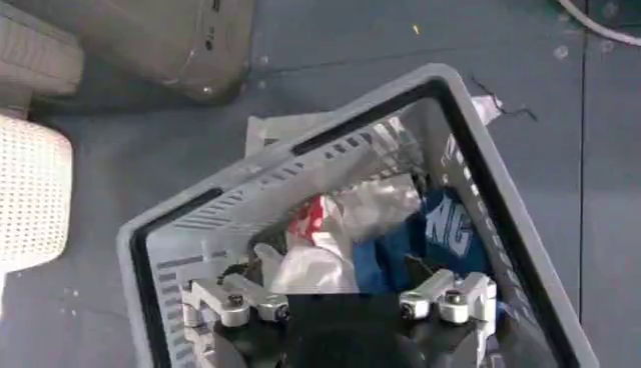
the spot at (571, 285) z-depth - 40.2 centimetres
